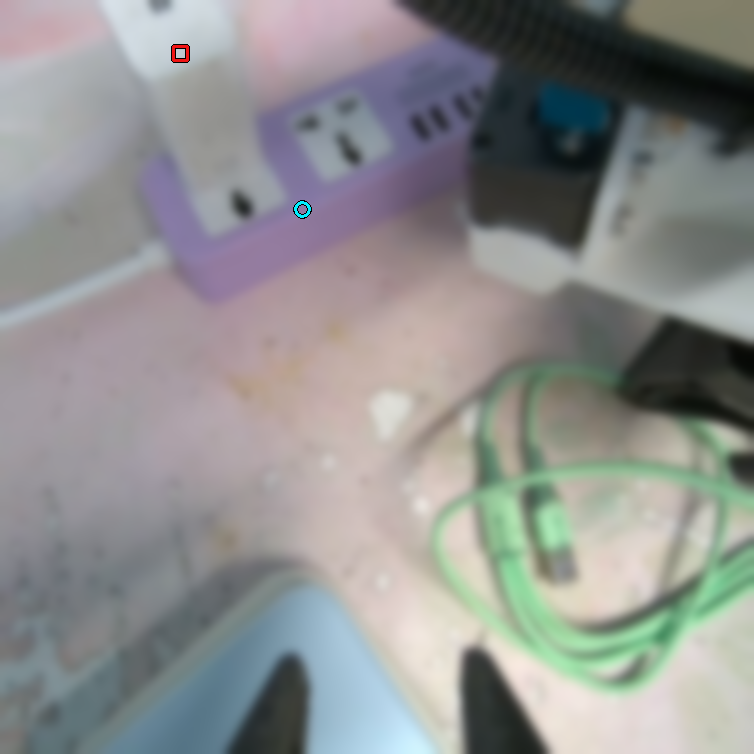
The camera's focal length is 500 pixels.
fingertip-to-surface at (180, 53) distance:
16.0 centimeters.
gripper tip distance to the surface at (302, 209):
15.2 centimeters.
